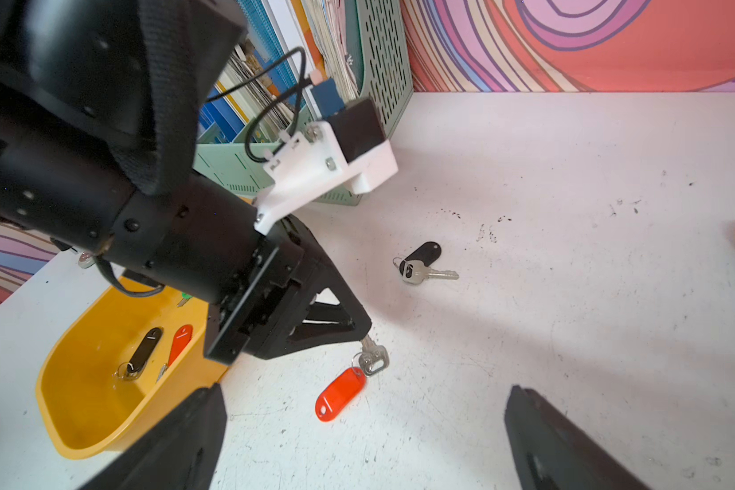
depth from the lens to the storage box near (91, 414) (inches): 11.0
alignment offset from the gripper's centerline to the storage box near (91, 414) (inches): 10.4 to the left; 7.0 down
